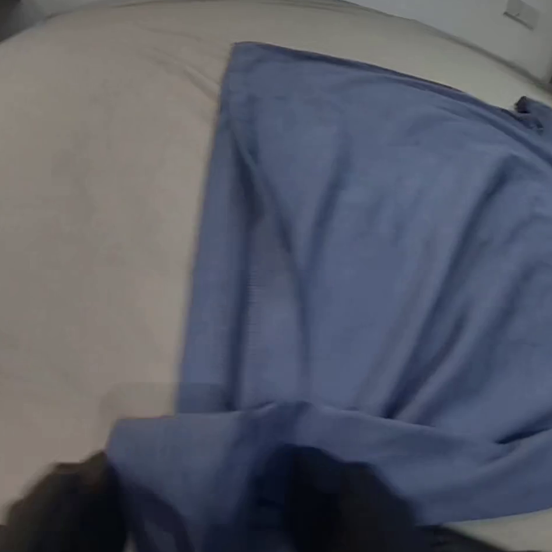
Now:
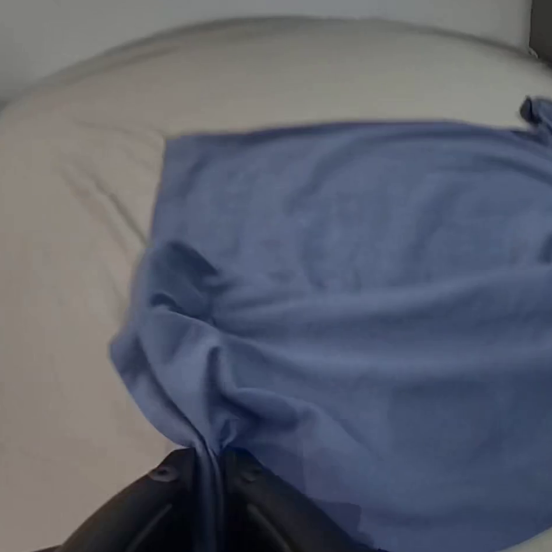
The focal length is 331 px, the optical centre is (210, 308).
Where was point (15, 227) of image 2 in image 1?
[92, 73]
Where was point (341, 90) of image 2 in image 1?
[374, 51]
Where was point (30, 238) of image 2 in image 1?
[110, 78]
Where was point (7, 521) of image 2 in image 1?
[72, 223]
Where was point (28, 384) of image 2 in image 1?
[114, 141]
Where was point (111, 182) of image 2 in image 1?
[185, 57]
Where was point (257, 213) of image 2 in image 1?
[308, 89]
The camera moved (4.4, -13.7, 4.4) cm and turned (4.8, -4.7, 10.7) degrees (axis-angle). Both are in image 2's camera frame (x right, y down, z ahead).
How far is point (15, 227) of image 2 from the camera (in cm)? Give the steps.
Match in image 1: (92, 73)
Lens distortion: too large to triangulate
Depth by eye ~ 30.0 cm
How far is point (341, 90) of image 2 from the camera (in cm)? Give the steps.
Match in image 1: (374, 51)
Lens distortion: too large to triangulate
Depth by eye ~ 36.0 cm
